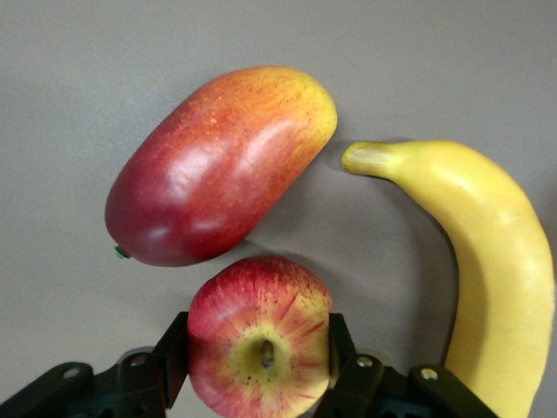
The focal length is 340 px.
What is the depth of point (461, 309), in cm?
18.7
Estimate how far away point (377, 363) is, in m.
0.112
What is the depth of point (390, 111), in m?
0.190
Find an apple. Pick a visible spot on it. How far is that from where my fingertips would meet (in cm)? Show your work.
Where the fingertips would meet: at (260, 340), depth: about 16.4 cm
Apple: at (259, 336), depth: about 13.7 cm
Forward = object depth - fingertip depth = 13.7 - 16.4 = -2.7 cm
Right of the fingertips: about 0.2 cm
Down from the fingertips: about -1.2 cm
Distance = sqrt(forward^2 + right^2 + down^2) = sqrt((-2.7)^2 + 0.2^2 + (-1.2)^2) = 3.0 cm
